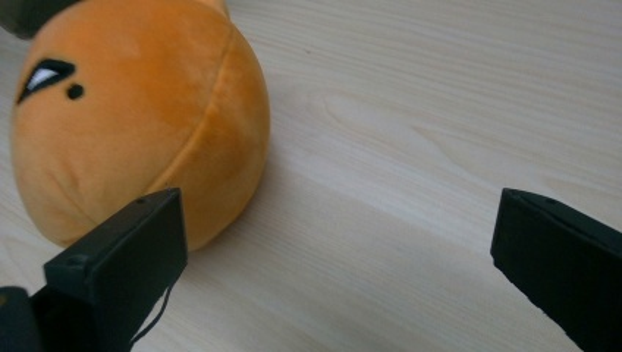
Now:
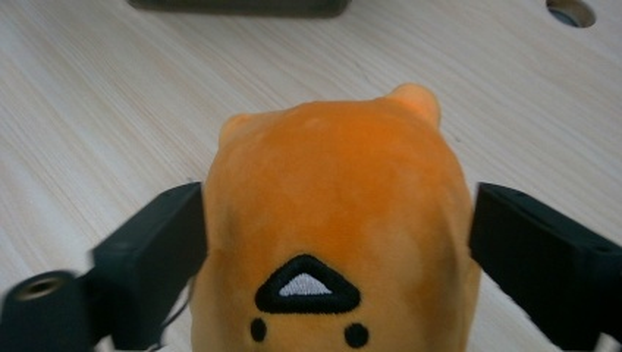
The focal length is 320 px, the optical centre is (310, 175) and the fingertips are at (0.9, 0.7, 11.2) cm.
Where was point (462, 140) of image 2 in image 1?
[312, 51]
